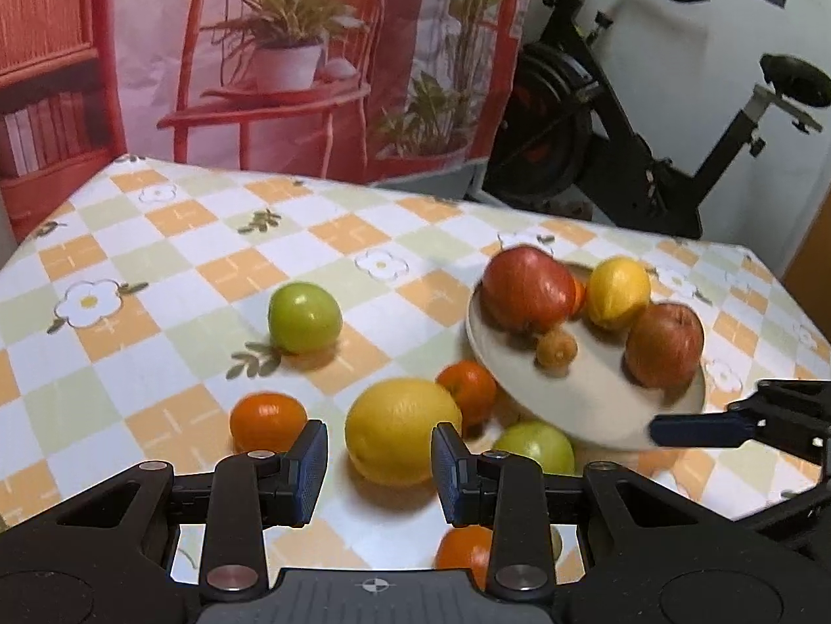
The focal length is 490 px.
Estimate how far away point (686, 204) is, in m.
1.067
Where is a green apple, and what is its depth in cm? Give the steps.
Position in the image: (304, 316)
Edges: (300, 281), (309, 358)
Size in the image = sqrt((309 - 300)**2 + (358 - 281)**2) = 78 px
Physical size ~ 4.8 cm
Depth = focal length * physical size / size in the image = 490 * 4.8 / 78 = 30.2 cm
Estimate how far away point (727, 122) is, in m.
1.076
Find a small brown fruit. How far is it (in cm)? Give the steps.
Position in the image: (556, 346)
Edges: (543, 372), (566, 331)
Size in the image = sqrt((566 - 543)**2 + (372 - 331)**2) = 47 px
Physical size ~ 3.2 cm
Depth = focal length * physical size / size in the image = 490 * 3.2 / 47 = 33.4 cm
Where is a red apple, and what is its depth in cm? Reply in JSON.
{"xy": [528, 286], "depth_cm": 32.2}
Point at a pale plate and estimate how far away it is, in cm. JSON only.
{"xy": [571, 398], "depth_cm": 31.2}
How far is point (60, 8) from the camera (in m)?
0.468
